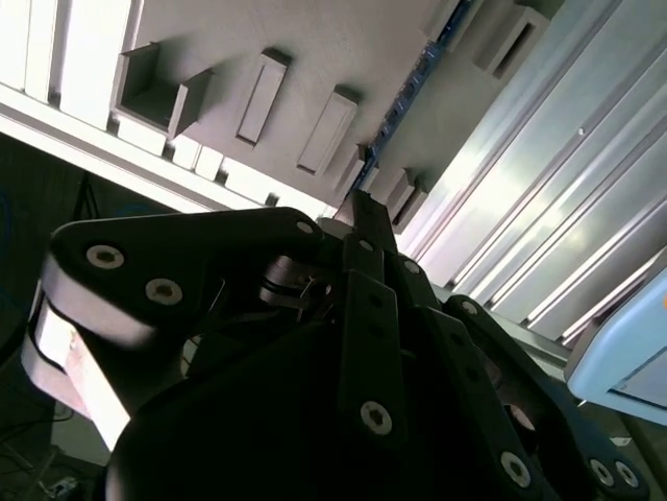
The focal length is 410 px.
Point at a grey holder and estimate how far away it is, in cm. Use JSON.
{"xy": [165, 112], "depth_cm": 24.6}
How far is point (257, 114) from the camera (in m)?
0.26
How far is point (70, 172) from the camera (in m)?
1.22
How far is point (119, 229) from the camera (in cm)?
8.5
